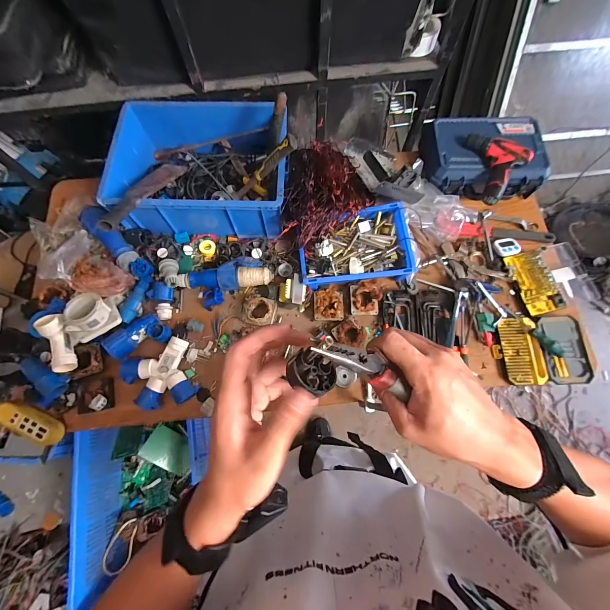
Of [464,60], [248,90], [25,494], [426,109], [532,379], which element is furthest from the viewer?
[464,60]

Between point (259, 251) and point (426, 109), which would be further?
point (426, 109)

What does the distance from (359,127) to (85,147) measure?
147.3 centimetres

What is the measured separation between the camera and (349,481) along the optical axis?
43.6cm

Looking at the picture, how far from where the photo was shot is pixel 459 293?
84.8 centimetres

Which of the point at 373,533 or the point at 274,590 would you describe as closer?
the point at 274,590

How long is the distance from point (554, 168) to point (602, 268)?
669 millimetres

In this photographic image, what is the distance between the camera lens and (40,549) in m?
1.214

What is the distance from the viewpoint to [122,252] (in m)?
0.842

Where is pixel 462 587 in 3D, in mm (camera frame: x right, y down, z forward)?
(124, 222, 232)

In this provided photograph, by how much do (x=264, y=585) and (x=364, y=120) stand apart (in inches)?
60.16

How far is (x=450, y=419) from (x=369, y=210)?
2.377 feet

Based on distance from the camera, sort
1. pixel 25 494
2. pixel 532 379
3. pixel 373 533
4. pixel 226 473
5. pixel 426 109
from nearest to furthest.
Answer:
pixel 226 473, pixel 373 533, pixel 532 379, pixel 426 109, pixel 25 494

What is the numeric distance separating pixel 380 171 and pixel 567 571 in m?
0.922

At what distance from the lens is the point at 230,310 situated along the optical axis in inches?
34.07

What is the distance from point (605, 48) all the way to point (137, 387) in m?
2.422

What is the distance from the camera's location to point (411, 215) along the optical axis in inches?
36.24

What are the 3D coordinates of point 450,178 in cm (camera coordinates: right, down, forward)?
(44.5, -38.6, 90.3)

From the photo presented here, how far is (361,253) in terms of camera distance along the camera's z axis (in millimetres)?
830

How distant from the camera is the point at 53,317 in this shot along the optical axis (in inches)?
28.75

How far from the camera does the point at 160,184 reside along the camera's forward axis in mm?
831

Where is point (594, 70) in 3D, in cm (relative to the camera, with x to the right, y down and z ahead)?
(141.3, -114.5, 144.3)

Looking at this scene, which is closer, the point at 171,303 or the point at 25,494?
the point at 171,303
